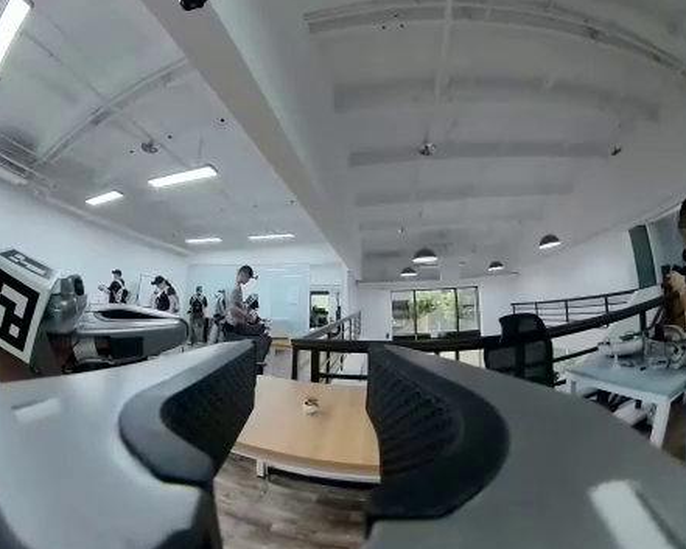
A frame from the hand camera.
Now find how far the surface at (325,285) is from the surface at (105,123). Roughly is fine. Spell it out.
Six hundred sixteen centimetres

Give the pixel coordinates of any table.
(311,444)

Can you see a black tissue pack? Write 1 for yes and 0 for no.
0

